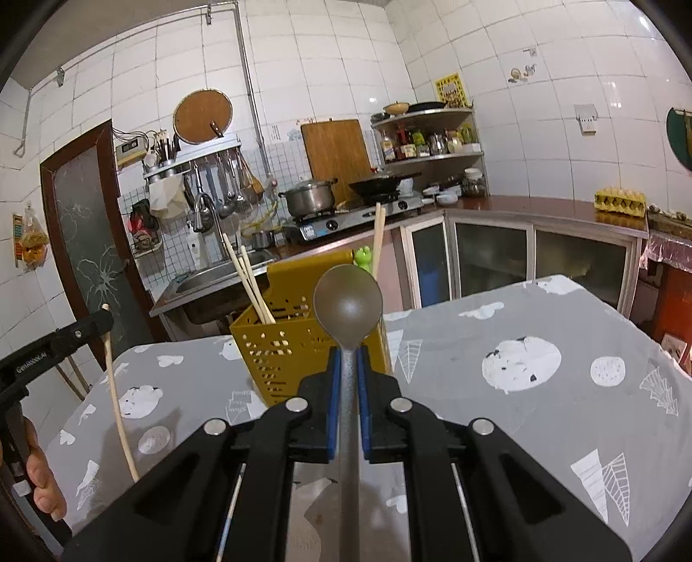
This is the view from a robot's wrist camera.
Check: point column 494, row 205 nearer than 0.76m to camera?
no

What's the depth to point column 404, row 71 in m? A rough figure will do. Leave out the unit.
1.7

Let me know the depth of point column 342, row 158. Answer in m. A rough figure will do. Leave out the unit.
1.6

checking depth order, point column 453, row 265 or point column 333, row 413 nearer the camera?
point column 333, row 413

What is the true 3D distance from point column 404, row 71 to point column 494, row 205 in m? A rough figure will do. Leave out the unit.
1.5

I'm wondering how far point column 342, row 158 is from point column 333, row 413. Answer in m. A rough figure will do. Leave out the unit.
1.8

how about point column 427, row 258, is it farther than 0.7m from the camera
yes

